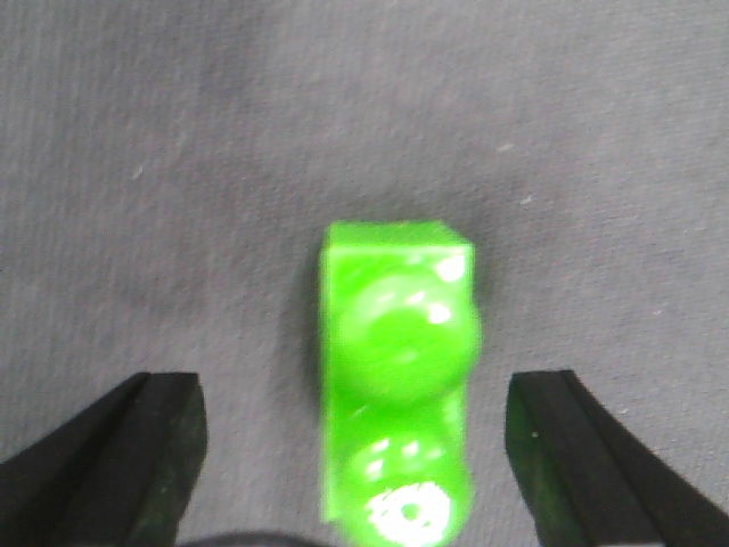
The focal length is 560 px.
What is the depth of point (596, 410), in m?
0.096
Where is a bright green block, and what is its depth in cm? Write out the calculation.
Location: (401, 325)
Opposite edges: (322, 385), (464, 383)
Span in the image = sqrt((464 - 322)**2 + (385 - 383)**2) = 142 px
True span ~ 3.2 cm
Distance = focal length * true span / span in the image = 560 * 3.2 / 142 = 12.6 cm
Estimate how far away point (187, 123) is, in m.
0.153
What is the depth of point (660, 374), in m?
0.167
